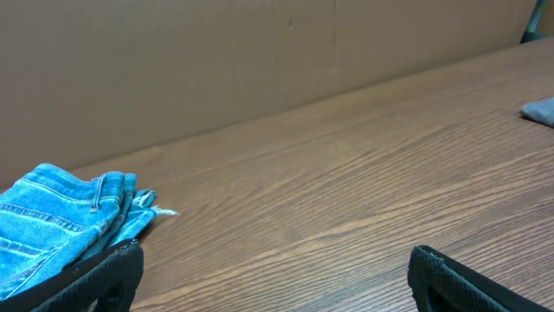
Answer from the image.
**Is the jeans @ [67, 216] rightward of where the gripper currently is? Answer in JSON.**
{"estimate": false}

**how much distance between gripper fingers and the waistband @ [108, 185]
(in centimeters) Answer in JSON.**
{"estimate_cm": 33.3}

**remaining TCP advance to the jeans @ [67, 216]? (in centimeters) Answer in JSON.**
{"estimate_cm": 20.7}

